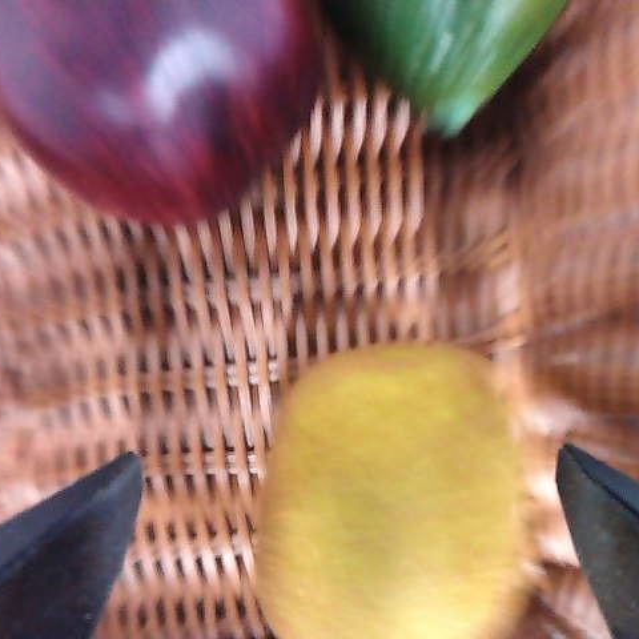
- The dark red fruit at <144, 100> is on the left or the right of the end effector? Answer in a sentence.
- The side of the gripper that the dark red fruit at <144, 100> is on is the left.
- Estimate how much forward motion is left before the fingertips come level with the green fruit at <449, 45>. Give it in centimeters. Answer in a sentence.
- Counting only the direction the gripper points, the green fruit at <449, 45> is ahead of the jaw tips by 1.2 cm.
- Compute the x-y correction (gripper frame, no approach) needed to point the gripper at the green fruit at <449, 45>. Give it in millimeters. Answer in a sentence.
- The sideways and vertical offset from the gripper's axis to the green fruit at <449, 45> is 16 mm right and 79 mm up.
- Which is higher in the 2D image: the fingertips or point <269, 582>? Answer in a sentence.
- The fingertips are higher in the 2D image.
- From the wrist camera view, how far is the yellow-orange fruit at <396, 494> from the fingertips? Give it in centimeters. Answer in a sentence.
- The yellow-orange fruit at <396, 494> lies roughly 1.7 cm from the fingertips.
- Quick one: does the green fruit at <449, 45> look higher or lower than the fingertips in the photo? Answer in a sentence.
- In the photo, the green fruit at <449, 45> appears higher than the fingertips.
